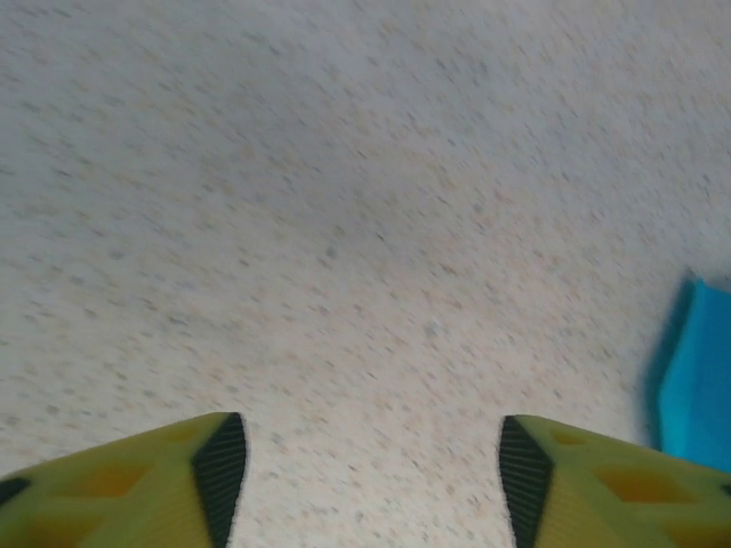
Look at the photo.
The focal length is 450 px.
the depth at the point at column 730, row 268? -> 28.6 cm
What's the depth of the point at column 584, row 37 in this frame? -> 27.6 cm
How far away does the point at column 324, row 293 sit from the point where this was shot? -> 21.5 cm
I'm trying to figure out if the point at column 54, row 55 or the point at column 193, row 518 is closer to the camera. Which? -> the point at column 193, row 518
